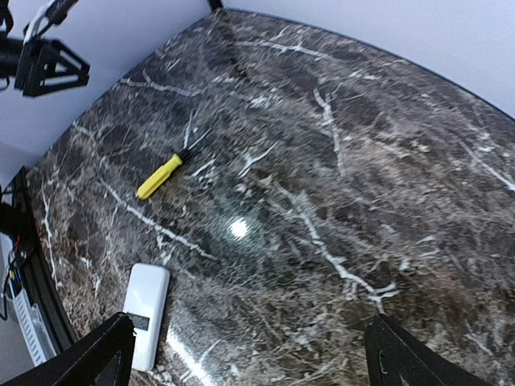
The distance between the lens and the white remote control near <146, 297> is 30 cm.
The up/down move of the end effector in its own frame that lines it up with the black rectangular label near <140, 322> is 18 cm down.
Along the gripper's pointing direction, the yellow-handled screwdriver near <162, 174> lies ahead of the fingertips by 30 cm.
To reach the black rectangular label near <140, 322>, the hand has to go left.
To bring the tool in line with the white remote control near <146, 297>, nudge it left.
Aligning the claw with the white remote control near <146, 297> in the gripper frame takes 13 cm left and 16 cm down.
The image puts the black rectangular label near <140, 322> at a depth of 29 cm.
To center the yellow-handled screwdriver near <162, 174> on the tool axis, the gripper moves 13 cm left and 6 cm down.
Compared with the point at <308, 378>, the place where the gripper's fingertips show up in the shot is higher.
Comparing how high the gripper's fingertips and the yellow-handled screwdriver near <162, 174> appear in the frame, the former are lower.
